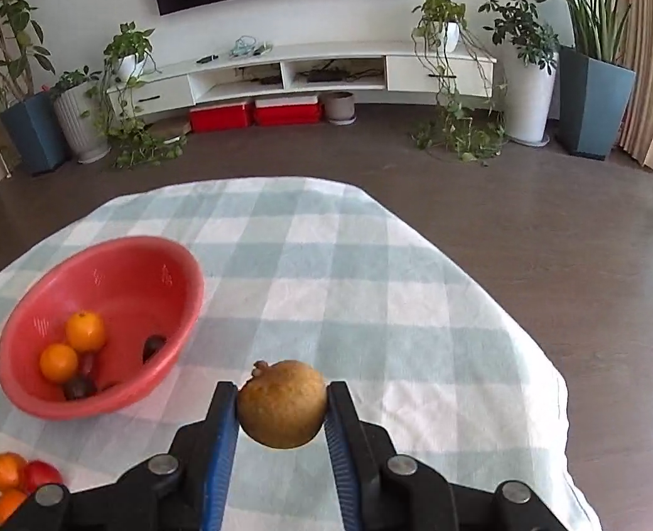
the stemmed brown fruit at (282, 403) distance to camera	0.102 m
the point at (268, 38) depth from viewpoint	1.865 m
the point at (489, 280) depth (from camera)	1.063 m
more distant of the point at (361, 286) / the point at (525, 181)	The point at (525, 181)
